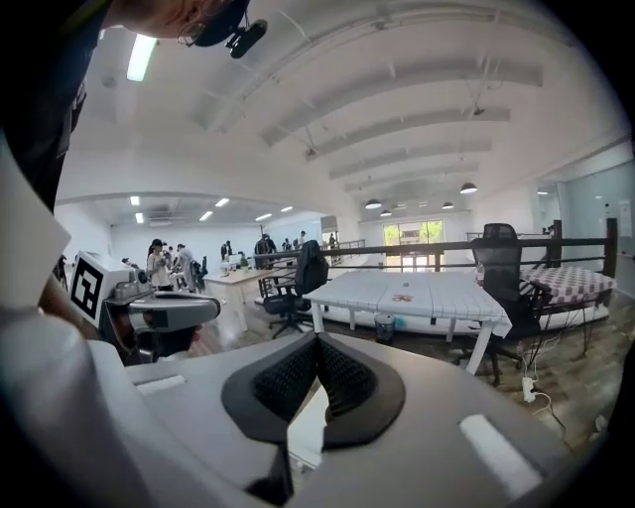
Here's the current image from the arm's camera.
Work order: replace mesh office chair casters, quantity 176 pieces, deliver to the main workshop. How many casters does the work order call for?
176 pieces
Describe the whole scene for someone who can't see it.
This is a wide fisheye view of a large, bright indoor room with a white ceiling and hanging lamps. Black gripper jaws are in the foreground, with cloth-covered tables and black office chairs beyond them. A group of people stands in the background on the left, and part of a person's face and cap is visible at the top.
Pixel 347,154 to the table at 418,291, how far?
14.7 ft
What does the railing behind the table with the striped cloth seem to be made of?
The railing seems to be made of dark wood.
which one is more distant pixel 219,338 or pixel 398,140
pixel 398,140
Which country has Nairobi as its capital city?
Nairobi is the capital city of Kenya.
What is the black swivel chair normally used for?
Sitting at a desk or table
Which one is more in the foreground, pixel 363,176 or the table at 418,291?
the table at 418,291
